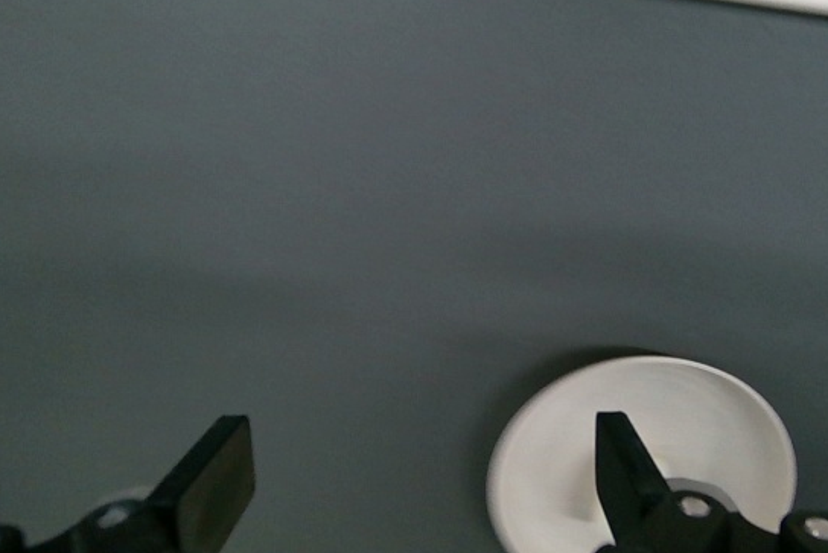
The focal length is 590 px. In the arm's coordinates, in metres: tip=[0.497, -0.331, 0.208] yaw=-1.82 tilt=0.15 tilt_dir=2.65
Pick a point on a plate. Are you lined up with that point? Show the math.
Plate: pixel (717, 428)
Where the gripper would land: (458, 247)
Error right in the image ~ 0.174 m
Error up in the image ~ -0.131 m
Image right, in the arm's axes = (cos(yaw), sin(yaw)) = (cos(-1.82), sin(-1.82)) = (-0.247, -0.969)
Image up, in the arm's axes = (-sin(yaw), cos(yaw)) = (0.969, -0.247)
Move = error right * image right + error up * image up = 0.174 * (-0.247, -0.969) + (-0.131) * (0.969, -0.247) = (-0.170, -0.136) m
Goal = tip + move = (0.497, -0.331) + (-0.170, -0.136) = (0.327, -0.467) m
Length of the move = sqrt((-0.170)**2 + (-0.136)**2) = 0.218 m
Lined up (within 0.02 m)? 0.218 >= 0.02, so no
